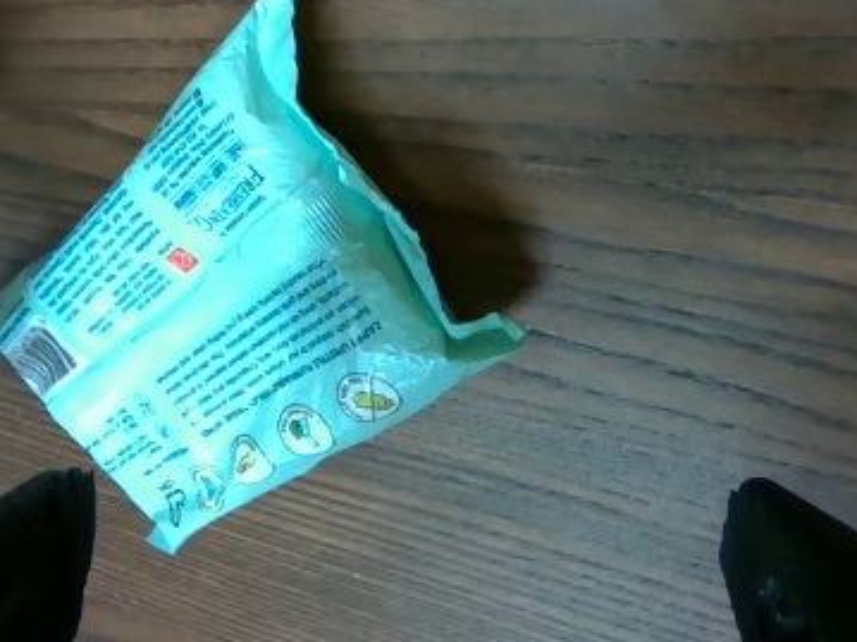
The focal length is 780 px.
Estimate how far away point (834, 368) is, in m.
0.139
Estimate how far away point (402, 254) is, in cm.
13.6
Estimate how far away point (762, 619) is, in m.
0.085
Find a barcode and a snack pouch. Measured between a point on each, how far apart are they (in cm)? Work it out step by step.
Barcode: at (41, 356), depth ≈ 17.9 cm
Snack pouch: at (225, 332), depth ≈ 15.6 cm
Difference across the image ≈ 5.0 cm
Depth difference = 17.9 − 15.6 = 2.3 cm
Distance = √(difference across the image² + depth difference²) = √(5.0² + 2.3²) = 5.5 cm
